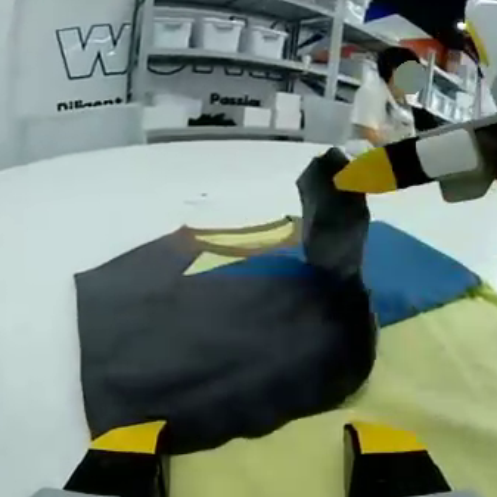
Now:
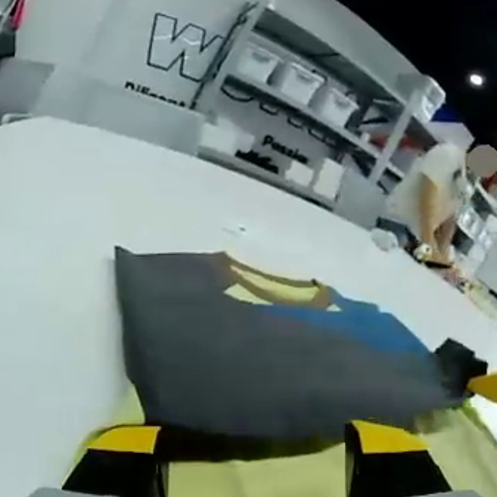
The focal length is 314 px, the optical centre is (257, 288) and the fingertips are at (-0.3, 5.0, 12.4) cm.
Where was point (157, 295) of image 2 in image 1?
[118, 303]
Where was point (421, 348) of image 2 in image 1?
[424, 248]
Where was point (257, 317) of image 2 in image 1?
[231, 279]
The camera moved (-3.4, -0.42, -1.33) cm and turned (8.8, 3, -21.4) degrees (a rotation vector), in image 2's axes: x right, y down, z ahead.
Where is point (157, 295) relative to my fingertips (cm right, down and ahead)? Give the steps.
Same point in image 1: (118, 303)
Lens distortion: large, but it has little effect on this depth
With the camera's turn undone = (118, 303) rotated by (-8.8, -3, 21.4) degrees = (92, 295)
Disparity in x = 92 - 157 = -65 px
Pixels from centre = 92 - 257 = -165 px
Depth = (focal length · move right - pixels from centre · move ahead) / disparity = (314 · (-3.4) - (-165) · (-1.33)) / (-65) = (-1067.6 - 219.45) / (-65) = -1287.05 / (-65) = 19.8 cm
Right of the camera ≈ -6.6 cm
Down from the camera ≈ 0.5 cm
Offset = (right, down, depth) - fingertips = (-6.6, 0.5, 19.8) - (-0.3, 5.0, 12.4) = (-6.3, -4.5, 7.4) cm
Between the fingers? no
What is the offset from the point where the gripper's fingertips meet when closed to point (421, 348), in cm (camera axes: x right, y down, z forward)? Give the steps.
Same point in image 1: (424, 248)
Lens distortion: too large to triangulate
Estimated depth ≈ 30.7 cm
Right of the camera ≈ 18.0 cm
Down from the camera ≈ 6.7 cm
Offset = (right, down, depth) - fingertips = (18.0, 6.7, 30.7) - (-0.3, 5.0, 12.4) = (18.3, 1.7, 18.3) cm
Between the fingers? no
